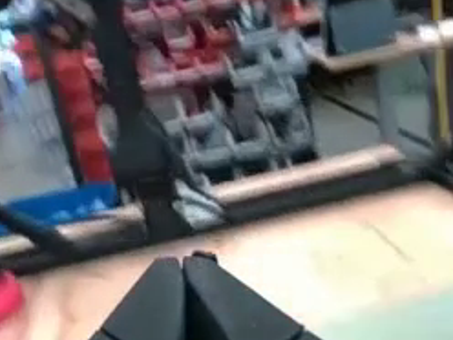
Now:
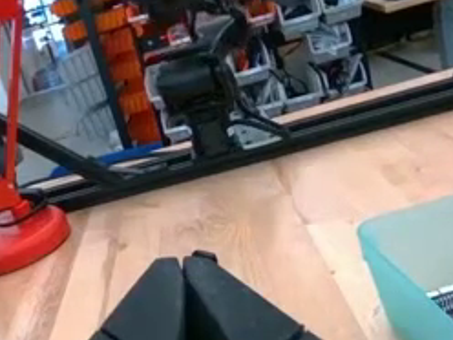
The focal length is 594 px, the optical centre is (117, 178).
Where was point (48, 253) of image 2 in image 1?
[2, 322]
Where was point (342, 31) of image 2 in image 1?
[287, 83]
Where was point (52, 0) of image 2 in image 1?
[11, 35]
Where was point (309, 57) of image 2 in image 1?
[256, 106]
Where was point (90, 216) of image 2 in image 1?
[43, 283]
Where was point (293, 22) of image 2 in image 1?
[241, 72]
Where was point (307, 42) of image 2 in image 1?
[254, 92]
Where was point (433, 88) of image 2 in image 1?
[358, 173]
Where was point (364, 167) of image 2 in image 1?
[294, 251]
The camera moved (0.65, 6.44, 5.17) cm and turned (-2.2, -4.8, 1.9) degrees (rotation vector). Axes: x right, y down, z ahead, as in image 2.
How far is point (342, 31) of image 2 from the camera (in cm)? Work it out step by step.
Match in image 1: (287, 83)
Lens distortion: small
Without the rotation = (287, 83) rotated by (2.2, 4.8, -1.9) degrees = (340, 50)
Shift in y = 50 - 31 = 19 px
Pixels from centre = 50 - 178 = -128 px
Depth = (focal length * move down - pixels from centre * move ahead) / shift = (594 * 6.44 - (-128) * 5.17) / 19 = (3825.36 - (-661.76)) / 19 = 4487.12 / 19 = 236.2 cm
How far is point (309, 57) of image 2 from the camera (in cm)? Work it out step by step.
Match in image 1: (256, 106)
Lens distortion: small
Without the rotation = (256, 106) rotated by (2.2, 4.8, -1.9) degrees = (308, 75)
Shift in y = 75 - 57 = 18 px
Pixels from centre = 75 - 178 = -103 px
Depth = (focal length * move down - pixels from centre * move ahead) / shift = (594 * 6.44 - (-103) * 5.17) / 18 = (3825.36 - (-532.51)) / 18 = 4357.87 / 18 = 242.1 cm
